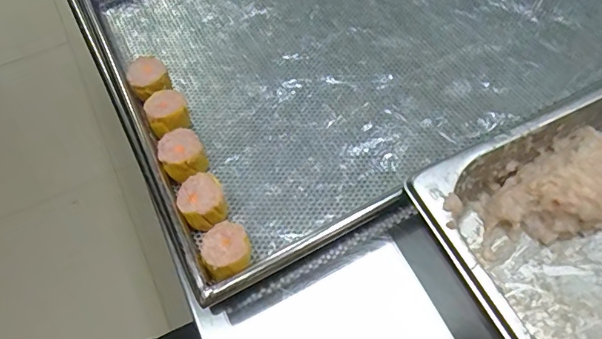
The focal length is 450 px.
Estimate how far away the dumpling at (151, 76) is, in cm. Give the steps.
Edge pixels: (138, 57), (155, 92)
Actual size ≈ 3.8 cm
Apparent size = √((155 - 138)² + (92 - 57)²) = 39 px
Depth = focal length · actual size / apparent size = 450 · 3.8 / 39 = 43.8 cm
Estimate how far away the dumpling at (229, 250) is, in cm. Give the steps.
Edge pixels: (214, 225), (238, 273)
Actual size ≈ 4.1 cm
Apparent size = √((238 - 214)² + (273 - 225)²) = 54 px
Depth = focal length · actual size / apparent size = 450 · 4.1 / 54 = 34.2 cm
